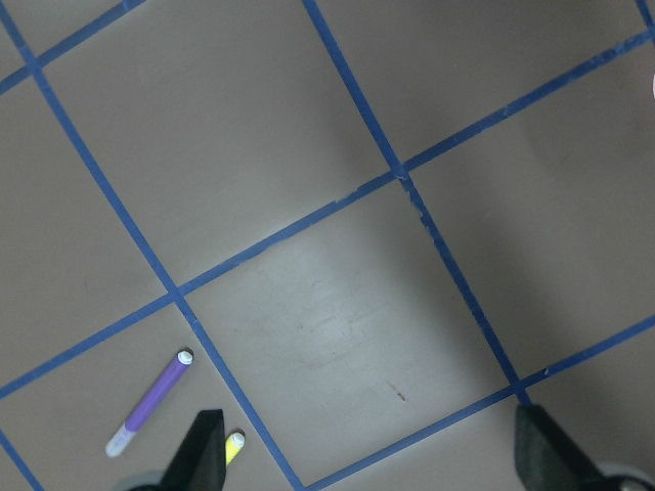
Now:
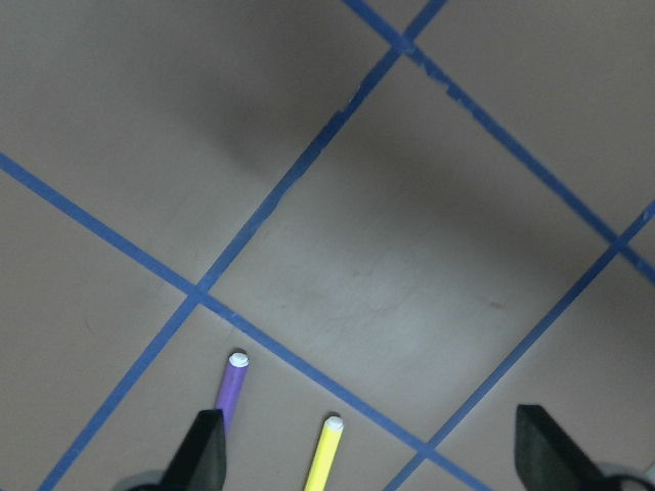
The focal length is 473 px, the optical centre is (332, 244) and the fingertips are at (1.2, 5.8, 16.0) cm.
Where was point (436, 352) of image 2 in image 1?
[338, 416]
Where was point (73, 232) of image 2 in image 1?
[106, 214]
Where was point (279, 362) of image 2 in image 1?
[215, 372]
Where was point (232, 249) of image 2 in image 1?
[215, 271]
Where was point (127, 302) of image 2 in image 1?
[122, 279]
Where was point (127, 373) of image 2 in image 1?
[97, 333]
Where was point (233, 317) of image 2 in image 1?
[195, 323]
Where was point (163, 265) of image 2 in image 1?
[159, 263]
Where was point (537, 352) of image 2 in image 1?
[422, 448]
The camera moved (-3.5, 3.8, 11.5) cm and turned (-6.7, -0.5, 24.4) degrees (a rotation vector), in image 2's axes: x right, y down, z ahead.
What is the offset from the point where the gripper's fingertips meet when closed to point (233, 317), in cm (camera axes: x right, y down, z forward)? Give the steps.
Same point in image 1: (195, 323)
Lens distortion: small
With the camera's turn undone = (195, 323) rotated by (6.7, 0.5, -24.4) degrees = (234, 316)
Shift in x = 234 - 233 = 1 px, too small to triangulate
Depth: about 34.1 cm
Right of the camera = (x - centre x) * depth / focal length = (233 - 332) * 34.1 / 473 = -7.1 cm
Down from the camera = (y - centre y) * depth / focal length = (317 - 244) * 34.1 / 473 = 5.3 cm
Offset = (right, down, depth) - fingertips = (-7.1, 5.3, 34.1) - (1.2, 5.8, 16.0) = (-8.3, -0.5, 18.1) cm
If I closed now, would that point be between the fingertips? no
